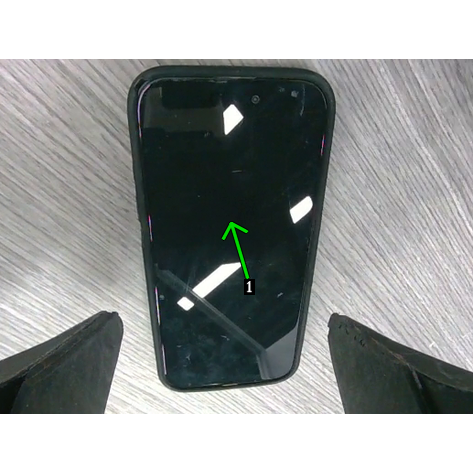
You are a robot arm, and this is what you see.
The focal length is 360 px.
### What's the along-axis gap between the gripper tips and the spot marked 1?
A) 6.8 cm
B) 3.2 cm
B)

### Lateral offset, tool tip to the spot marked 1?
right 0.3 cm

